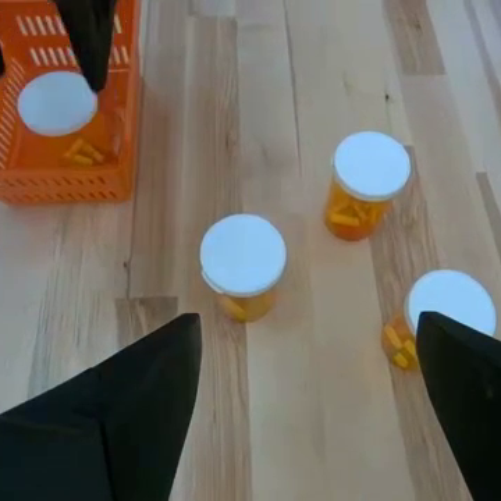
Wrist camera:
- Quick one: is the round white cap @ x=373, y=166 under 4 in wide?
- yes
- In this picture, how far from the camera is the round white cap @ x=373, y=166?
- approx. 260 mm
